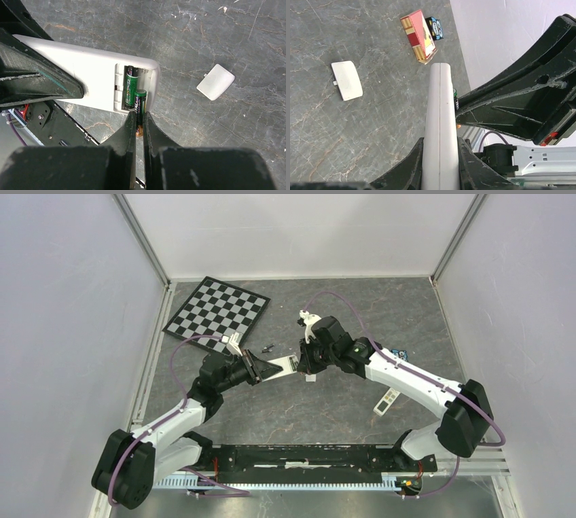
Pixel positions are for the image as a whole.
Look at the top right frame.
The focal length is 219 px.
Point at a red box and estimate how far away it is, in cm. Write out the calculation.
Location: (418, 35)
Opposite edges: (410, 14), (430, 60)
Size in pixels = sqrt((430 - 410)^2 + (60 - 14)^2) = 50 px
Physical size: about 9.9 cm
Distance = focal length * physical size / size in pixels = 219 * 9.9 / 50 = 43.4 cm
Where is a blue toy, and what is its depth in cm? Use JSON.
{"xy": [434, 27], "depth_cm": 52.2}
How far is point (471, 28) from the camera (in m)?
0.738
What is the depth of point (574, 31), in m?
0.166
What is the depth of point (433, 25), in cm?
51.9
